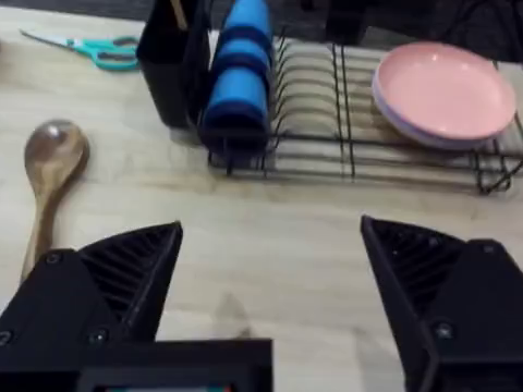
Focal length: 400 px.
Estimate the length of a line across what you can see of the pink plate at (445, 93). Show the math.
Real span: about 17.6 cm
Edges: (375, 74), (512, 119)
Span in pixels = sqrt((512 - 375)^2 + (119 - 74)^2) = 144 px
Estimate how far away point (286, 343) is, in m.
0.383
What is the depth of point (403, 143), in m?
0.534
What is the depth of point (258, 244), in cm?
44.1
